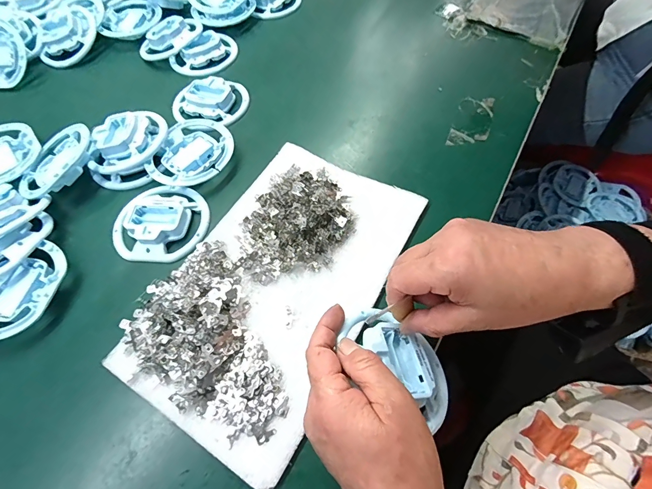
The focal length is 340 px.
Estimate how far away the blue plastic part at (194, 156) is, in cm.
42.2
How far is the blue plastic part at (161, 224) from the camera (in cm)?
37.9
